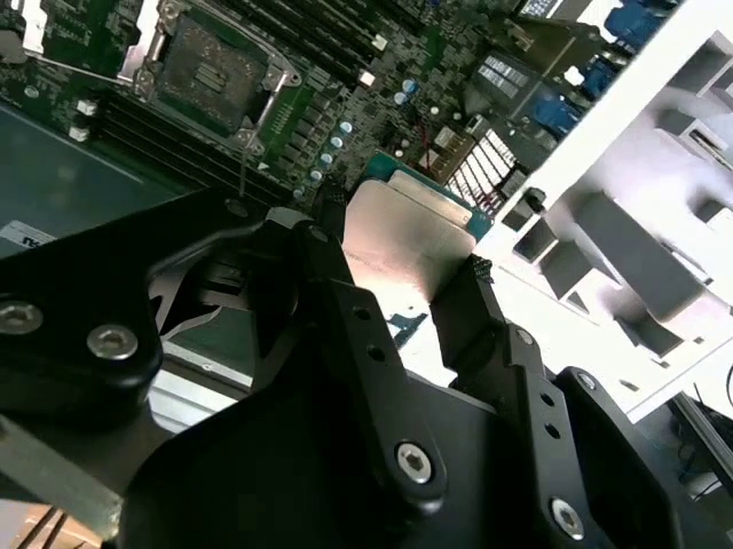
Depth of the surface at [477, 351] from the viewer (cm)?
The depth is 12.3 cm.

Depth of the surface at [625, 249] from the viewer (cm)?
The depth is 30.4 cm.

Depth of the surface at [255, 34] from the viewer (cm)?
The depth is 28.4 cm.

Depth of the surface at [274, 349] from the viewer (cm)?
The depth is 9.8 cm.

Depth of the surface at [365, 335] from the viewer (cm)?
The depth is 8.1 cm.

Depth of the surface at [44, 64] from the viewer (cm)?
The depth is 29.3 cm.

